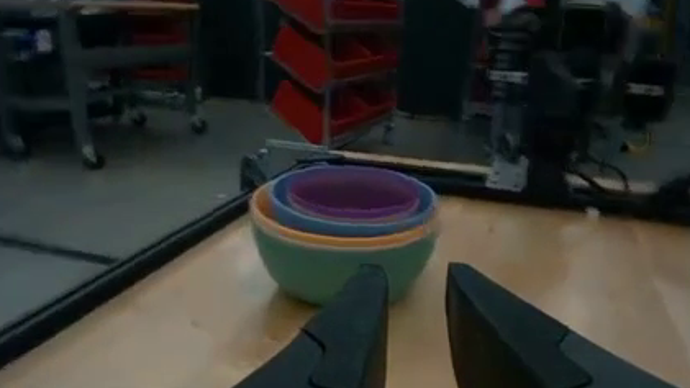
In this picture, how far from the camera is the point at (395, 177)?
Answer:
around 1.7 feet
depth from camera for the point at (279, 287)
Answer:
around 1.6 feet
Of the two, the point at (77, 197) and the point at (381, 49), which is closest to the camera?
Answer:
the point at (77, 197)
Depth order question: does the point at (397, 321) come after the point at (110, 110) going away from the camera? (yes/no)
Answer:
no
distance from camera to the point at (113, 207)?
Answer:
around 8.3 feet
